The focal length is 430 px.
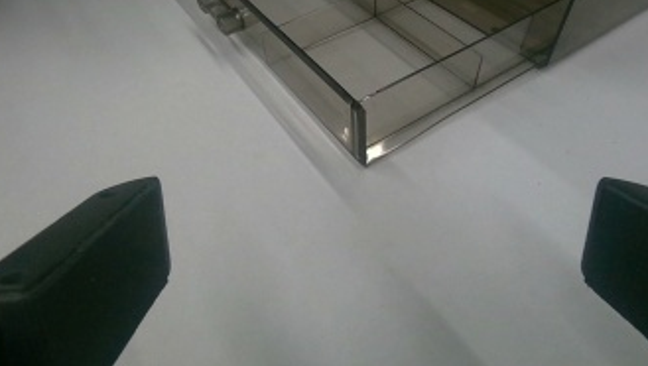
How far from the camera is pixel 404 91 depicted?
0.511 feet

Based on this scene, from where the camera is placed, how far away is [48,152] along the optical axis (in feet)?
0.585

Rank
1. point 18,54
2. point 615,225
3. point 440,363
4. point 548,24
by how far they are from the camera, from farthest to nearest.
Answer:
point 18,54 > point 548,24 > point 440,363 > point 615,225

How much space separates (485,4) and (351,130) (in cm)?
11.1

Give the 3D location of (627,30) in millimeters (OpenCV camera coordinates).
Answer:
(158, -79, 216)

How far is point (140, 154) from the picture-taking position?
176 mm

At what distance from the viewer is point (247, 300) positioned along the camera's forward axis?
137 millimetres

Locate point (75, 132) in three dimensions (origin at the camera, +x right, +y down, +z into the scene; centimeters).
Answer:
(-10.7, -2.2, 18.5)

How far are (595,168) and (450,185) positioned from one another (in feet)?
0.190

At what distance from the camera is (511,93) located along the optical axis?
0.623 feet

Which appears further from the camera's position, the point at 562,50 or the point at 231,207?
the point at 562,50

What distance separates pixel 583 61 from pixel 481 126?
0.236 ft

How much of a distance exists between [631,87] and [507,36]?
0.228 ft

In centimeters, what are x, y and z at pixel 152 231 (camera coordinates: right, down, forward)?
(-3.0, 0.8, 7.6)

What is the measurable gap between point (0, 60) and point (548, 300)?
27.1 cm

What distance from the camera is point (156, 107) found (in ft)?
0.634

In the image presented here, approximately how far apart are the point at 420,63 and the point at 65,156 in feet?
0.534

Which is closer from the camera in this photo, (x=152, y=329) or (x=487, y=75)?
(x=152, y=329)

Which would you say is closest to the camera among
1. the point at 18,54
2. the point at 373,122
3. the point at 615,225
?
the point at 615,225

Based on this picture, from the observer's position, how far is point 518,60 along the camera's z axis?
0.191 metres

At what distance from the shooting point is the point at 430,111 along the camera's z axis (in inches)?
6.97

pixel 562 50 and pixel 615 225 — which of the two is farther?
pixel 562 50

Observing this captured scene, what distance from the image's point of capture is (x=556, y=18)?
7.04 inches
